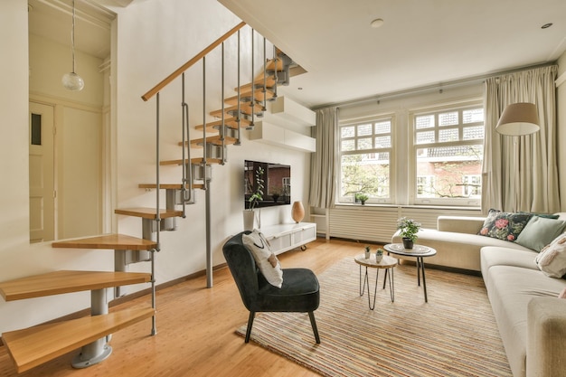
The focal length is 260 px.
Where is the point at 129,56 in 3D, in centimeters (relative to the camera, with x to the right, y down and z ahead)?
(-153, -132, 262)

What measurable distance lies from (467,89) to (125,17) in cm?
491

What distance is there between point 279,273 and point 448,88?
174 inches

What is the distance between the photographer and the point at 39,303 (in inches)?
80.0

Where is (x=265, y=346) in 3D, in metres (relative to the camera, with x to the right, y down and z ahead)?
(-0.13, 1.12, 1.86)

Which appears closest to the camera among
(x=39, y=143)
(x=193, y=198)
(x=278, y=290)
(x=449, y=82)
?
(x=278, y=290)

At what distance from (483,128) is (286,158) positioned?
3.28 m

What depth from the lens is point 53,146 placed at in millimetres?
3141

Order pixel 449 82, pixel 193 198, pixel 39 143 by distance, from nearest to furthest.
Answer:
pixel 193 198 < pixel 39 143 < pixel 449 82

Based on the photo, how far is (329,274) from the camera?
11.0 ft

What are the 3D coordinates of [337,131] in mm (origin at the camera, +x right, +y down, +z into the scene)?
(1124, -1170, 5387)

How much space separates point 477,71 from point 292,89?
2889 mm

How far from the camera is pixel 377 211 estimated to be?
489cm

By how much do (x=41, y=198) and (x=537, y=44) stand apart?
6.25 metres

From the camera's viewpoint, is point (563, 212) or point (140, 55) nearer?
point (140, 55)

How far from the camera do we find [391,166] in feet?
16.3

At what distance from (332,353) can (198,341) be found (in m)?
0.98

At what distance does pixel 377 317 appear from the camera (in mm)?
2256

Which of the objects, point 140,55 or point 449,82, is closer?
point 140,55

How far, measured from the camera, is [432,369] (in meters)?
1.62

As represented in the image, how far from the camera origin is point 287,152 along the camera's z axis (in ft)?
16.2

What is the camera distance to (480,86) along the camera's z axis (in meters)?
4.20

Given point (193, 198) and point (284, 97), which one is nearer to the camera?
point (193, 198)
